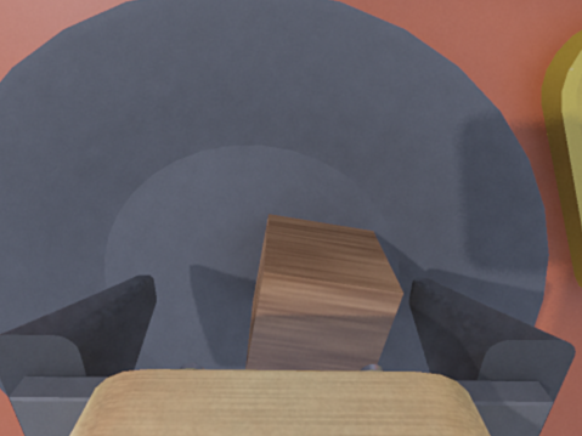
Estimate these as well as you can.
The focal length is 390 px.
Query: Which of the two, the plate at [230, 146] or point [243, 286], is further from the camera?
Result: The farther one is point [243, 286].
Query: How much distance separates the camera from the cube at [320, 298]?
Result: 10.6 cm or so.
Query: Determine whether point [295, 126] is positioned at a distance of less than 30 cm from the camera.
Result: yep
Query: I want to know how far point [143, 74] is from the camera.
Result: I'd estimate 10.6 cm.
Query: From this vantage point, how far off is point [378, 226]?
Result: 14.1 cm from the camera.
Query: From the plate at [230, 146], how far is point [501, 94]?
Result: Straight line: 8.9 cm.
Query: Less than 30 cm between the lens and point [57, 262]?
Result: yep
